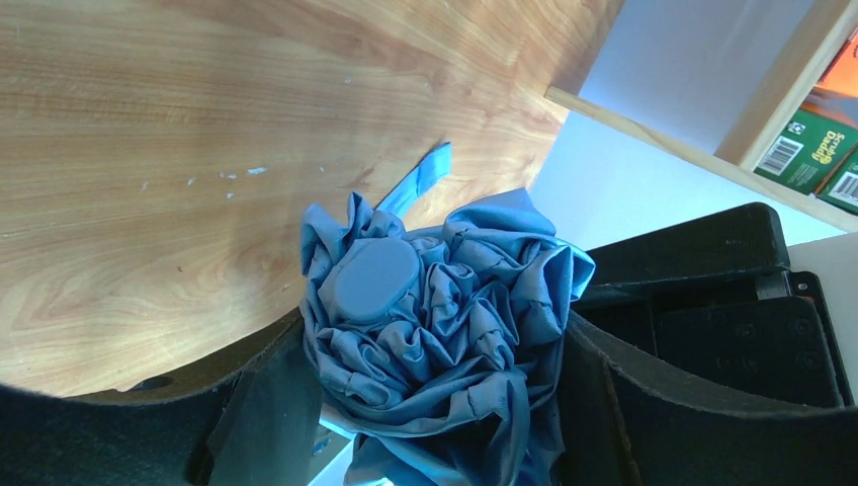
What is the Euclidean distance from the gripper fingertips to the fabric at (433, 348), in m? Number only.
Answer: 0.049
